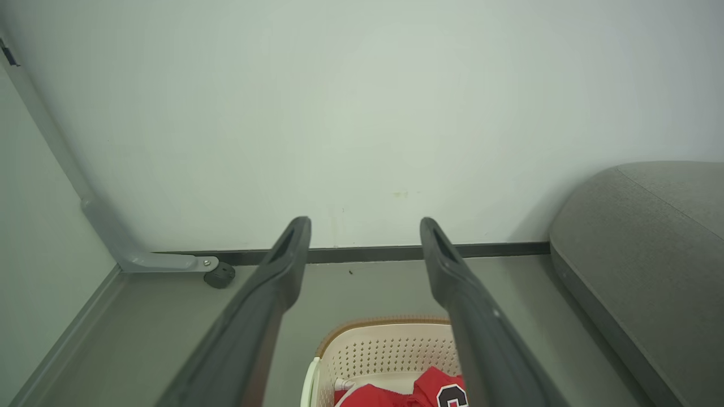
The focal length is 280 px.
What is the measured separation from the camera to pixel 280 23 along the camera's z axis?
1.323 feet

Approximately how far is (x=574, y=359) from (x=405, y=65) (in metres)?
0.671

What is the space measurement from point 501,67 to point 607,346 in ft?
2.048

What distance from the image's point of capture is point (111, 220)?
0.540 metres

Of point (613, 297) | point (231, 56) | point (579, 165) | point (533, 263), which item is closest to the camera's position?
point (231, 56)

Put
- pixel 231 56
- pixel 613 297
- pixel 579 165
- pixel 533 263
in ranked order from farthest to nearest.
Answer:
pixel 533 263 > pixel 579 165 > pixel 613 297 > pixel 231 56

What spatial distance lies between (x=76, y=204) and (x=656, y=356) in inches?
41.77

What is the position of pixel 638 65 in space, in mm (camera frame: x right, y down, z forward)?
(513, -281, 477)

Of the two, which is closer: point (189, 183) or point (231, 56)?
point (231, 56)

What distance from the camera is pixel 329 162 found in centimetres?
55.0

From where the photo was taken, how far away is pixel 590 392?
0.497 metres

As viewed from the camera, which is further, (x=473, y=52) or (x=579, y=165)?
(x=579, y=165)

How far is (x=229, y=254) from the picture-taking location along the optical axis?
669mm

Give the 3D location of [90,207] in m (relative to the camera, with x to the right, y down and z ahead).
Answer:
(-0.527, -0.015, 0.498)

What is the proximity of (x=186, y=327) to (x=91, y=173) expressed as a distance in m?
0.360

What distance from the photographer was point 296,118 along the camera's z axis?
1.610ft

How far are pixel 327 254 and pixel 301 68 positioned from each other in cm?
42.8

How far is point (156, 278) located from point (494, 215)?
84.3 centimetres

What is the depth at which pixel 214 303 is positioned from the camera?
603 millimetres

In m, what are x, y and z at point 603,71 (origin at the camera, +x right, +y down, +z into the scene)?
(0.443, -0.267, 0.481)

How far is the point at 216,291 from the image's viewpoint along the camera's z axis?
0.630 metres

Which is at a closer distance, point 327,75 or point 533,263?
point 327,75

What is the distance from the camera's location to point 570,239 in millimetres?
599
